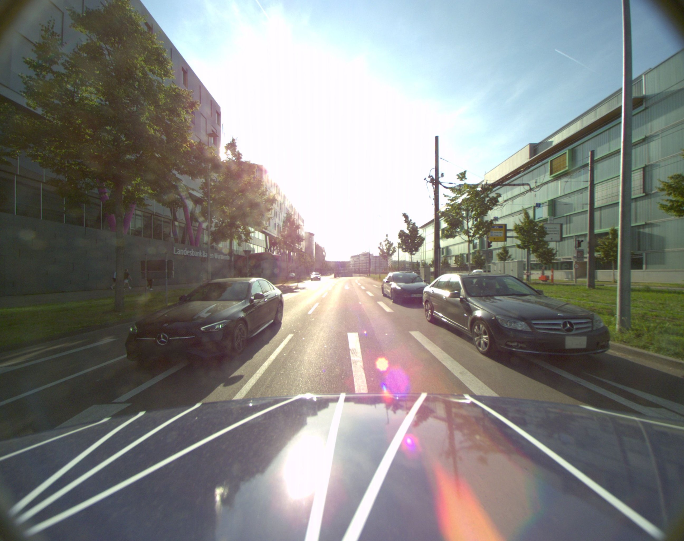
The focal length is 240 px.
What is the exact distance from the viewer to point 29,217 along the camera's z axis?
54.4ft

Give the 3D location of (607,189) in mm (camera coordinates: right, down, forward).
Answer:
(37775, -11987, 34357)

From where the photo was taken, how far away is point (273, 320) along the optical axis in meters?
6.91

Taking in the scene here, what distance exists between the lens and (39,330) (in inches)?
286

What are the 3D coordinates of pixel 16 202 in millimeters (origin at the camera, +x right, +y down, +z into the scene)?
(-21604, -4635, 15867)

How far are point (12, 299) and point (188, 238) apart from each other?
65.4 ft

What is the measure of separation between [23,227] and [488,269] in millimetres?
38700

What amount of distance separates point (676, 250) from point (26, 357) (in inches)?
1974

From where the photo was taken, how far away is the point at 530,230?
67.2 ft

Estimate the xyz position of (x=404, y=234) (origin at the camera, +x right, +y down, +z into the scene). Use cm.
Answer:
(540, -338, 2128)

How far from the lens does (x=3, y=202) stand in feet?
50.3

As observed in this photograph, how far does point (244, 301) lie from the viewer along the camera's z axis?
20.1 ft

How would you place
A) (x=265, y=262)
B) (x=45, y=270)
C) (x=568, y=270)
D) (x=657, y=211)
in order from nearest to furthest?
(x=657, y=211) → (x=45, y=270) → (x=568, y=270) → (x=265, y=262)

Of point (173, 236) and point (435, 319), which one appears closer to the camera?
point (435, 319)

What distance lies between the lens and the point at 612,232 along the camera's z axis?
1139 inches

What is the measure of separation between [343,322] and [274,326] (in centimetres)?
220

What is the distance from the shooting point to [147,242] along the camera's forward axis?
79.5ft

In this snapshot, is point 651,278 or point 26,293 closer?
point 26,293

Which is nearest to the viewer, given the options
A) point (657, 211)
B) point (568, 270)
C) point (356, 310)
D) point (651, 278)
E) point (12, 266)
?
point (356, 310)

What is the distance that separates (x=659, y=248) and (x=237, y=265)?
212 ft

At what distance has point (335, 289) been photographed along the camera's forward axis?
21.8m

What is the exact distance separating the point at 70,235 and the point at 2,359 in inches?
708

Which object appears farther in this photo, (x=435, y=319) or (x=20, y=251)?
(x=20, y=251)
